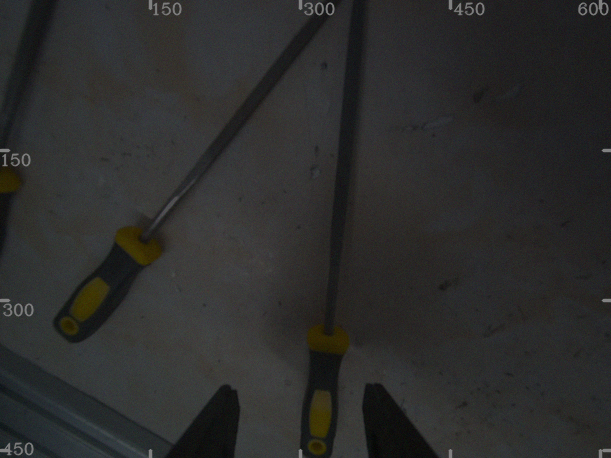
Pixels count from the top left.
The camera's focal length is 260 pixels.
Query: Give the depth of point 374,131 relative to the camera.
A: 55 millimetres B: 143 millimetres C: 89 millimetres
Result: C
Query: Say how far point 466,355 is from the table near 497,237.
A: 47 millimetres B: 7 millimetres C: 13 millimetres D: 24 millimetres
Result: A
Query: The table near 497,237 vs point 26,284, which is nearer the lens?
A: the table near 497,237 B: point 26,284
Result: A
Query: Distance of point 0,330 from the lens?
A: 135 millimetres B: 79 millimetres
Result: A
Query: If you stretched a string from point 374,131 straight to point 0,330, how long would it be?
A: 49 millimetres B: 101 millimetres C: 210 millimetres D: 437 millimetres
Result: C
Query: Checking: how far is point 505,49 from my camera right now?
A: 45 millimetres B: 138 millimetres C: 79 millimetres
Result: C
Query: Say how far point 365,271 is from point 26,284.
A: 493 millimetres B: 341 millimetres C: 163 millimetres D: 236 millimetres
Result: C
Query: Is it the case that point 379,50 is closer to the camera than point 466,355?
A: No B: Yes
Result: B
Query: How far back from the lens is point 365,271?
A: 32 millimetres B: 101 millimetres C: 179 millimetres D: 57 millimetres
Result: B
